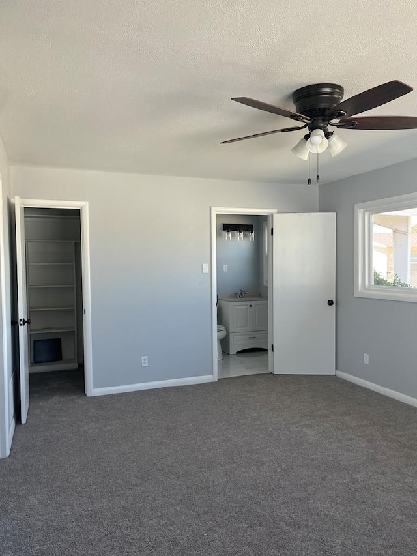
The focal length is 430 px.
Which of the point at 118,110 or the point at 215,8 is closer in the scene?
the point at 215,8

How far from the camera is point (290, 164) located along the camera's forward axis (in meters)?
4.18

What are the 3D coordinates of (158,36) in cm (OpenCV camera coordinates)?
(-21, -102, 181)

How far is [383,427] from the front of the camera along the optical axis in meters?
3.54

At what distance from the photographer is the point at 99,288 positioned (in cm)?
450

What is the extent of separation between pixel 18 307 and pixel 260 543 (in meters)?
2.69

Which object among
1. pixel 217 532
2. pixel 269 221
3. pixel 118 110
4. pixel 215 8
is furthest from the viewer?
pixel 269 221

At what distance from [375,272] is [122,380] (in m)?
3.01

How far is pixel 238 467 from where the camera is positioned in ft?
9.53

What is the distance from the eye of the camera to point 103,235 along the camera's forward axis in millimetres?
4496

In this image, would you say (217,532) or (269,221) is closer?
(217,532)

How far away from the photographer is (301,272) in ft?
17.0

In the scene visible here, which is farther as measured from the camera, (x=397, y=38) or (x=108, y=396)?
(x=108, y=396)

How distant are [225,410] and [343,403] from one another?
115 cm

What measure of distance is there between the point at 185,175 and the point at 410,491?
11.6 ft

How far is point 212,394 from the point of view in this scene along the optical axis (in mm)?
4484

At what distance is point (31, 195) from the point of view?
13.9 feet

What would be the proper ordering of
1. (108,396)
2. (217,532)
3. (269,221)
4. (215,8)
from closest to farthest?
(215,8) < (217,532) < (108,396) < (269,221)

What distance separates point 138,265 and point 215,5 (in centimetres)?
326

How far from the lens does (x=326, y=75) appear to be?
2.20 meters

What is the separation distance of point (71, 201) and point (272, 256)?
7.83 feet

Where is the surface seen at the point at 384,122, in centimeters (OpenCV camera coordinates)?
(94, -83, 228)

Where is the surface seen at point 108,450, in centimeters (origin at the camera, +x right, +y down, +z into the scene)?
(-74, 128, 317)
